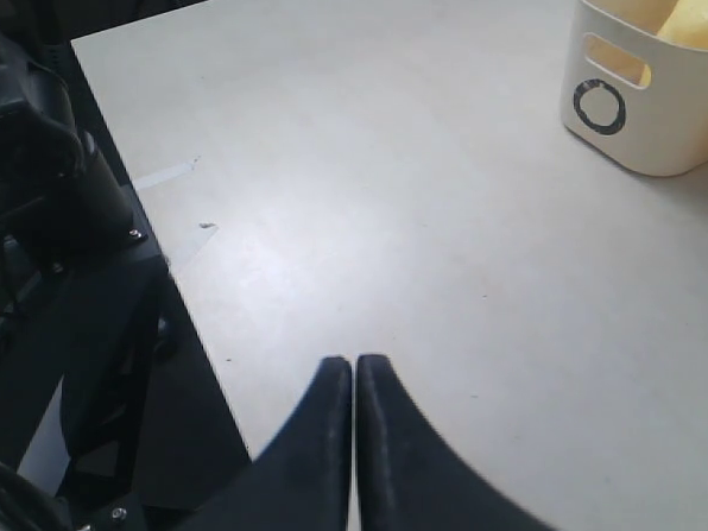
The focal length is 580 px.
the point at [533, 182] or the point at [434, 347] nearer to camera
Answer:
point at [434, 347]
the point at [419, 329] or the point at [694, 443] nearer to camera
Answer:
point at [694, 443]
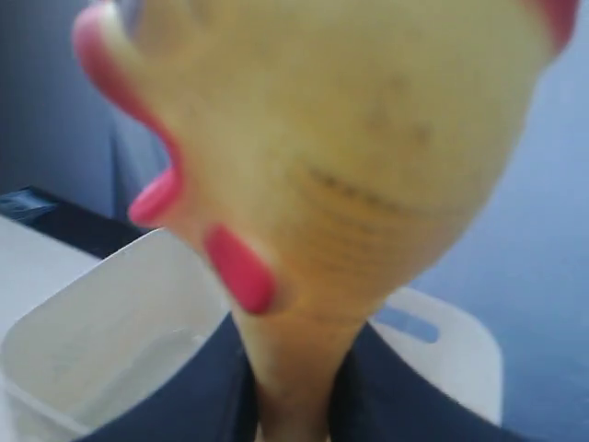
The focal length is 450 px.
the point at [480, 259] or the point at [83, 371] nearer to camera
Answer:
point at [83, 371]
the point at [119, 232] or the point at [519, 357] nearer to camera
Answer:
point at [519, 357]
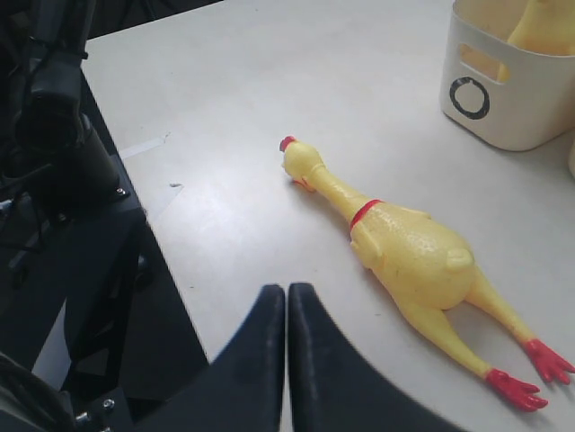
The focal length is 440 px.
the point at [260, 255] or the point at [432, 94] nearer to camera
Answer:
point at [260, 255]
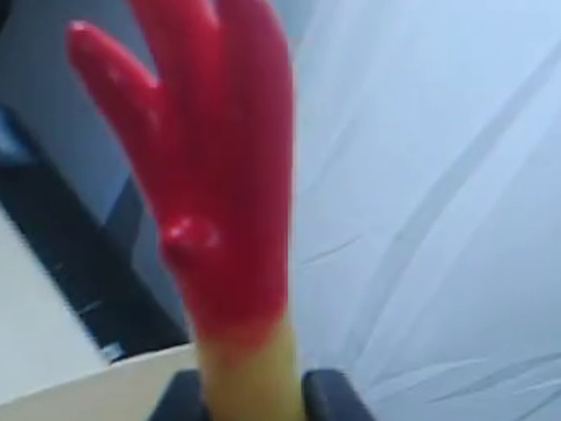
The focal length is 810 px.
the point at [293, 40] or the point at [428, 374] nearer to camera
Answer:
point at [428, 374]
